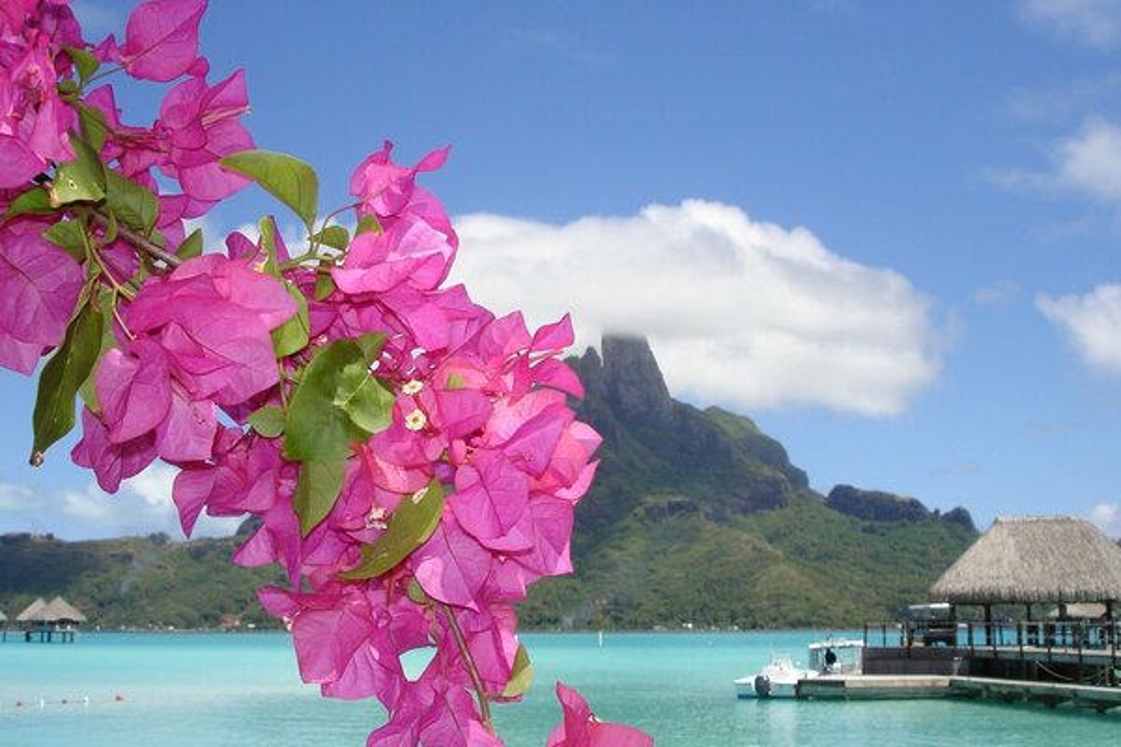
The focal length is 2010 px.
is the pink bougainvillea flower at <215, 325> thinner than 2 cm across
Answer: nope
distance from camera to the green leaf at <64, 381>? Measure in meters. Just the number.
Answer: 0.61
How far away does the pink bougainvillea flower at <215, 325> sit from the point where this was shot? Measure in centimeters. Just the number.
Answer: 61
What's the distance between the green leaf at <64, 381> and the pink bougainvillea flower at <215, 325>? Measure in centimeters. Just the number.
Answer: 5
